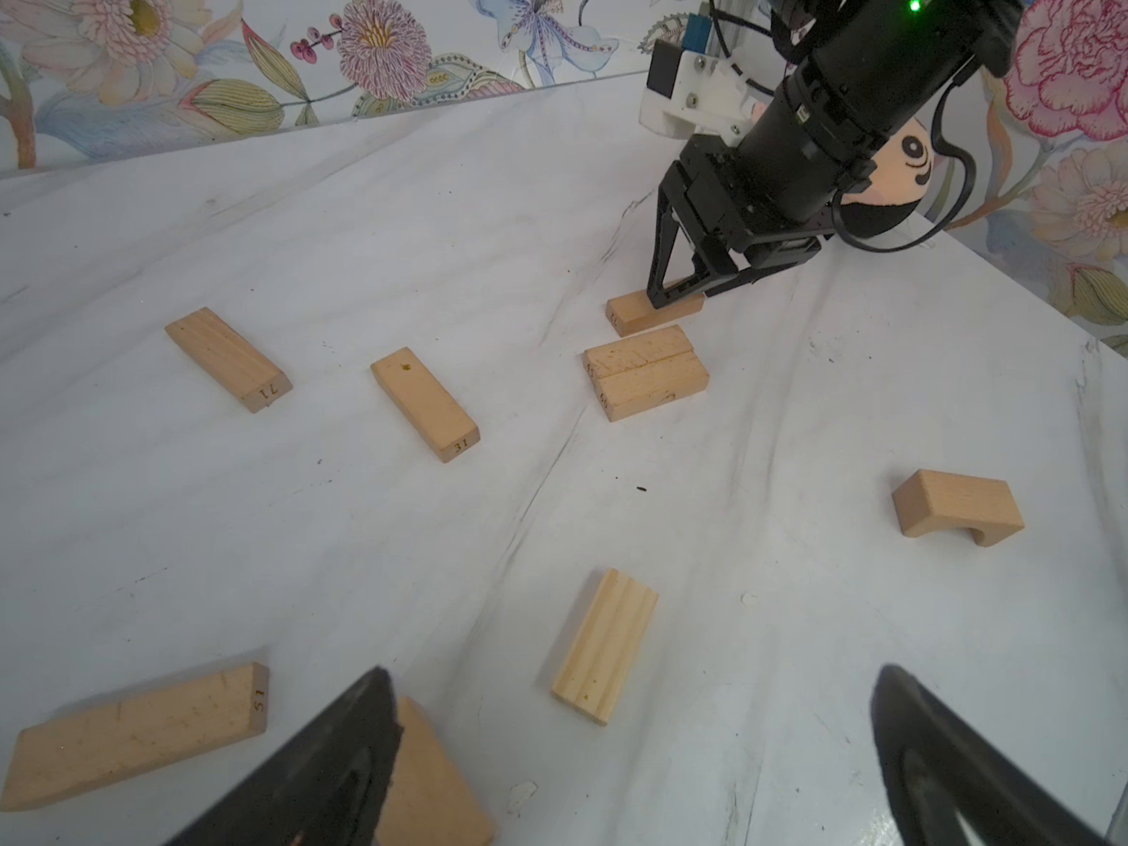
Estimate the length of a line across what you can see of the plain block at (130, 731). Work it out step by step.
Actual size: about 2.7 cm
Edges: (121, 701), (144, 772)
Size in the image = sqrt((144 - 121)^2 + (772 - 701)^2) = 75 px
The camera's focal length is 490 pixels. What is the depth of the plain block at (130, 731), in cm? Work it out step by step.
Depth = focal length * actual size / size in the image = 490 * 2.7 / 75 = 17.6 cm
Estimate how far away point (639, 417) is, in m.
0.32
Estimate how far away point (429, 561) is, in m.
0.25
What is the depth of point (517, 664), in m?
0.23
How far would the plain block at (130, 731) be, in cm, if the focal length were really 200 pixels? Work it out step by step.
Depth = focal length * actual size / size in the image = 200 * 2.7 / 75 = 7.2 cm
